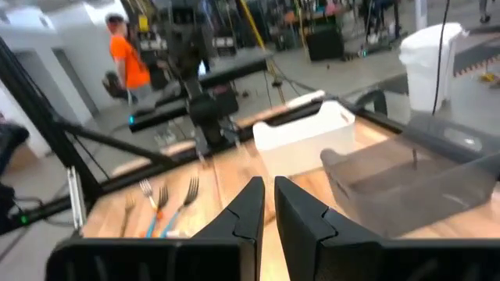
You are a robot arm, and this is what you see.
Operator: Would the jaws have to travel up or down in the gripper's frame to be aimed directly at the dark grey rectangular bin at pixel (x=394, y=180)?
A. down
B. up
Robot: A
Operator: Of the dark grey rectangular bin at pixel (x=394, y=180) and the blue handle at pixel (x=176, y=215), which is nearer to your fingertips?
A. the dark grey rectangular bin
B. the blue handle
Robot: A
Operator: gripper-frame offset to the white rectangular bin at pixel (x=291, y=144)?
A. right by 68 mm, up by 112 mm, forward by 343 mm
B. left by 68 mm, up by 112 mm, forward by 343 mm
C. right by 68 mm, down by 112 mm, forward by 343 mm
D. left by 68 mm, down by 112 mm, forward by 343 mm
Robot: C
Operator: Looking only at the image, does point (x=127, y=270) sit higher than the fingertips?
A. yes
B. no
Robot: B
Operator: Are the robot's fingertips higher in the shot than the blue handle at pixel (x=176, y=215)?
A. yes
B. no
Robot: A
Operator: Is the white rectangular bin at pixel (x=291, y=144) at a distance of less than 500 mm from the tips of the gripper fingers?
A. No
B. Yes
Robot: B
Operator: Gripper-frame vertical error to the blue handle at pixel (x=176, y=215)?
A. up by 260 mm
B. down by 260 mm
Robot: B
